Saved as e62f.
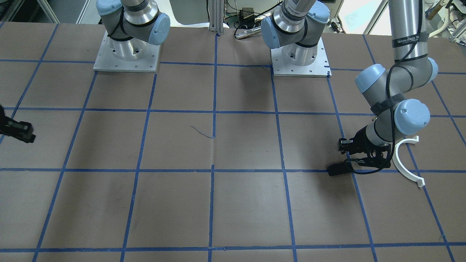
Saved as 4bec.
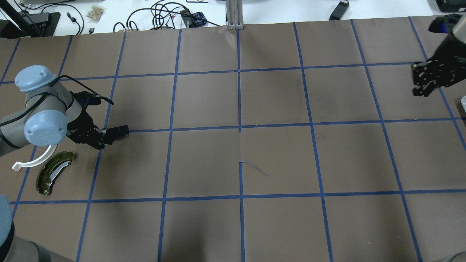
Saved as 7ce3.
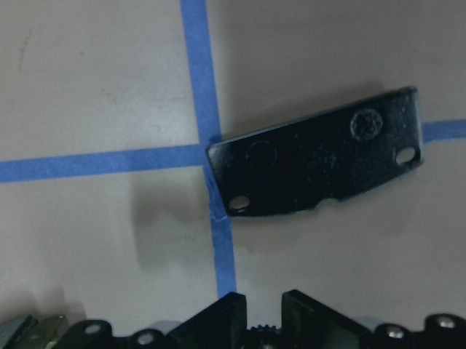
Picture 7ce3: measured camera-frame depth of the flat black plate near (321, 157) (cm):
14.3
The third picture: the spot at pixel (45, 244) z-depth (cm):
16.2
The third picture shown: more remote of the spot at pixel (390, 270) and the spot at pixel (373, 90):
spot at pixel (390, 270)
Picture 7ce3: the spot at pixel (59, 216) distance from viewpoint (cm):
15.8
